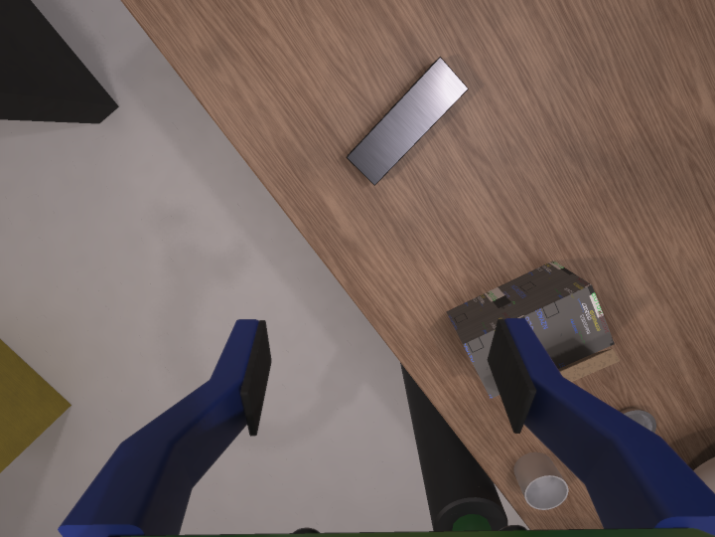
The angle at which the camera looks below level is 72°.
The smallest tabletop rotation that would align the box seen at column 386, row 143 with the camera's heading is 45°.
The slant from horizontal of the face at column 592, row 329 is 0°.
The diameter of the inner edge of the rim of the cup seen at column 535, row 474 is 45 mm.
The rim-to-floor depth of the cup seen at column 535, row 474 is 28 mm.
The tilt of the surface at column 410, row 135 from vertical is 90°.
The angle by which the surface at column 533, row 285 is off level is 90°.
